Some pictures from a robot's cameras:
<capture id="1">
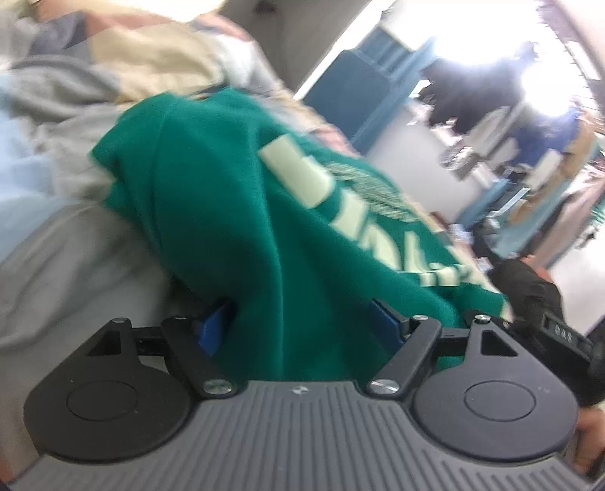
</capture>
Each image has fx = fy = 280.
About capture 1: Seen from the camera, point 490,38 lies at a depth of 1.5 m.
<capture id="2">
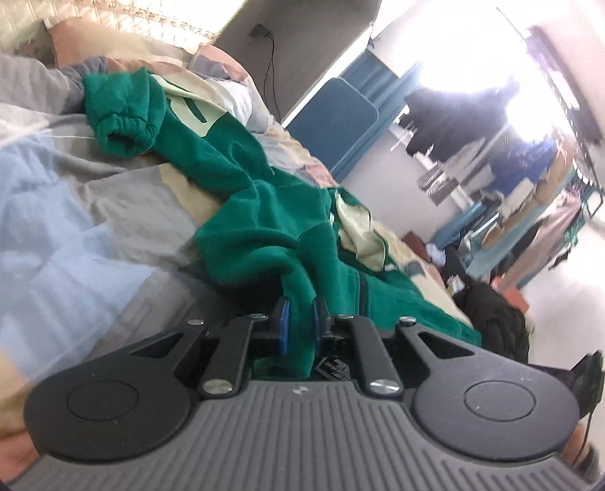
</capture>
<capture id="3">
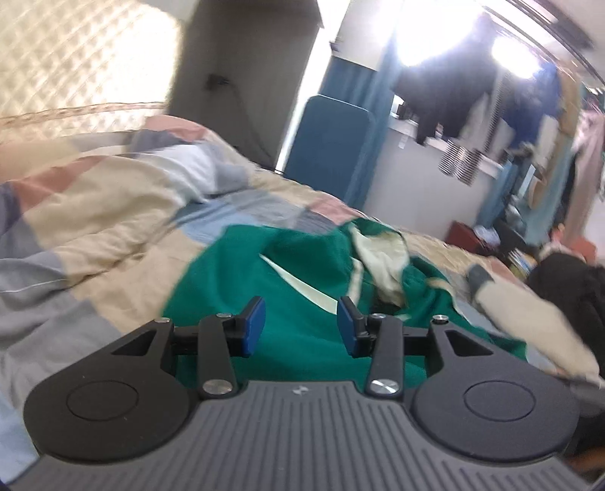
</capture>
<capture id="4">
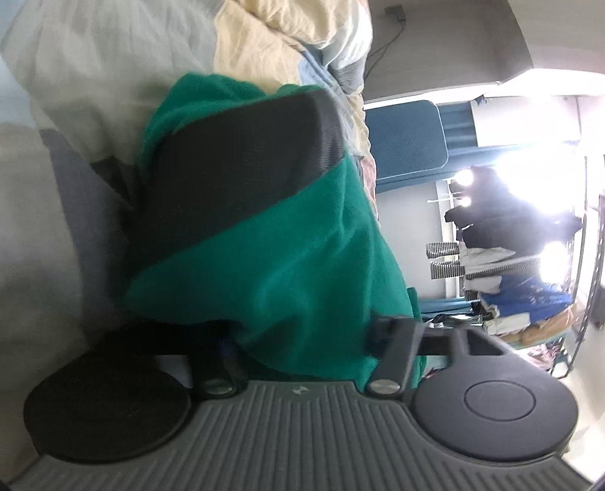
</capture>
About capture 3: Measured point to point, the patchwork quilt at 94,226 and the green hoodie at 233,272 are 0.2 m apart.
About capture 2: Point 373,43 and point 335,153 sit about 1.1 m from each other.
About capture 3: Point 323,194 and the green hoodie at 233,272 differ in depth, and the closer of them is the green hoodie at 233,272.
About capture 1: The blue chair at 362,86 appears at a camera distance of 1.3 m.
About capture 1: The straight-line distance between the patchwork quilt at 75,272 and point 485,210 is 2.6 m.
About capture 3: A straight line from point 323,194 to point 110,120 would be 0.7 m long.
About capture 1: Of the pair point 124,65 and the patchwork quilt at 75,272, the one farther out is point 124,65.
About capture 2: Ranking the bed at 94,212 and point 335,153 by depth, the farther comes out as point 335,153.
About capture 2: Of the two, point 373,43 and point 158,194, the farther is point 373,43.
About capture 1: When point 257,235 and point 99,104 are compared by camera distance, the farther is point 99,104.
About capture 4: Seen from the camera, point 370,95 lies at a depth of 1.3 m.
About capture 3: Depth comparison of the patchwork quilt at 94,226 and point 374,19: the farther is point 374,19.
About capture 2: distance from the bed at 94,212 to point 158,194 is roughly 0.1 m
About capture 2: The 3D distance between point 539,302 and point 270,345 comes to 2.8 m.
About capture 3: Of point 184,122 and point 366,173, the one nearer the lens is point 184,122.
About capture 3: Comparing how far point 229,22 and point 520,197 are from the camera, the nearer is point 229,22.
